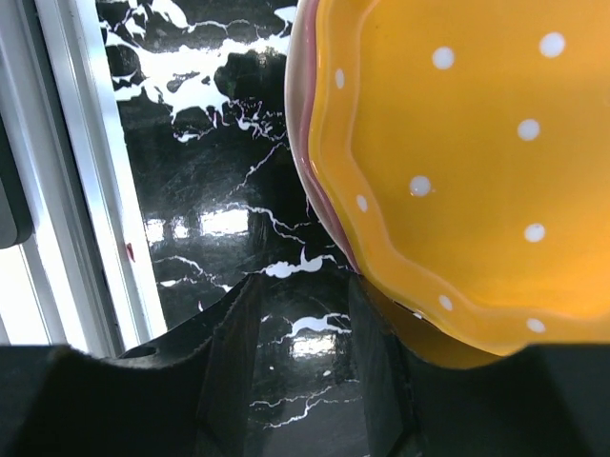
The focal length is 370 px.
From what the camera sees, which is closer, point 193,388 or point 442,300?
point 193,388

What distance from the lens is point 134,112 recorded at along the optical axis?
0.549 ft

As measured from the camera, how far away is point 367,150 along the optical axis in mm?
145

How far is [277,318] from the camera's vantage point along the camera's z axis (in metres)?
0.20

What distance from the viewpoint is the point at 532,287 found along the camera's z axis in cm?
15.2

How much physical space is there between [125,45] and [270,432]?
0.694ft

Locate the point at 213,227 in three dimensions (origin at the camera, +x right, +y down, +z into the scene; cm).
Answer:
(-4.6, -0.3, 18.2)

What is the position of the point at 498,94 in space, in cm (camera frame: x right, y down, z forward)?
(7.0, -5.1, 13.6)

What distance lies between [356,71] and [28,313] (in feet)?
0.65

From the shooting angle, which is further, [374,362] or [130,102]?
[130,102]

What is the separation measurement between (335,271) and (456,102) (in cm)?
9.5

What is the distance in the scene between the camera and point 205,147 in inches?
6.76

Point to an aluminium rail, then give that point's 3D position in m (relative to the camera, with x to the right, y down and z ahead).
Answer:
[71, 171], at (-0.121, -0.031, 0.189)

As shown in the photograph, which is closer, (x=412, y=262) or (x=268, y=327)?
(x=412, y=262)

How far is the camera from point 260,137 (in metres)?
0.17

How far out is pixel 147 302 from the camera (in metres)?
0.19

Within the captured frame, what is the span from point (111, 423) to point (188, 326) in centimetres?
4.7

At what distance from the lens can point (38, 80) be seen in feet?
0.57
